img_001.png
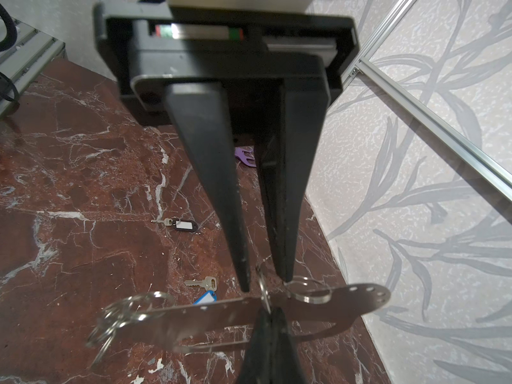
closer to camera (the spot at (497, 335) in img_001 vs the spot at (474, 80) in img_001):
spot at (497, 335) in img_001
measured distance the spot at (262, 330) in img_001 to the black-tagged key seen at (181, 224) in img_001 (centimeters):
35.6
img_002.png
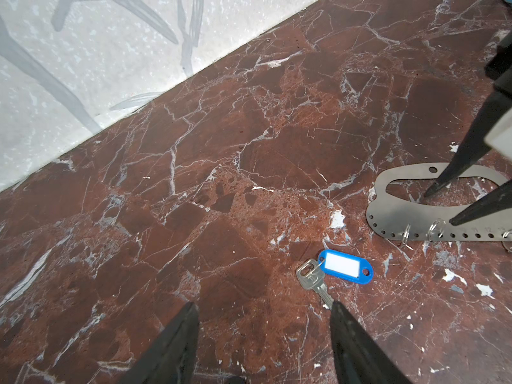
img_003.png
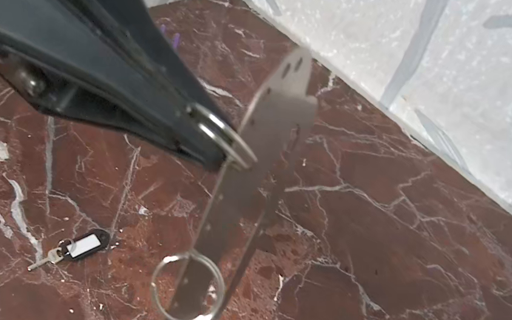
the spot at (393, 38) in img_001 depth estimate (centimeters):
63.9
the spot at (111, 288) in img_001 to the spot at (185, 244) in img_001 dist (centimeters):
12.0
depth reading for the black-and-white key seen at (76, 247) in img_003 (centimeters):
36.1
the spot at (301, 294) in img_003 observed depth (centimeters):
38.7
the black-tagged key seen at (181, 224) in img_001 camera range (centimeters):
40.4
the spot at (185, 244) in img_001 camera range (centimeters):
38.8
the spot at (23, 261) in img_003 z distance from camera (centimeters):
34.2
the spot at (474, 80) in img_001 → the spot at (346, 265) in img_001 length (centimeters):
52.0
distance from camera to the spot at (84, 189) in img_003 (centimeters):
41.6
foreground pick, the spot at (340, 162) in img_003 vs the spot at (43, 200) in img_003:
spot at (43, 200) in img_003
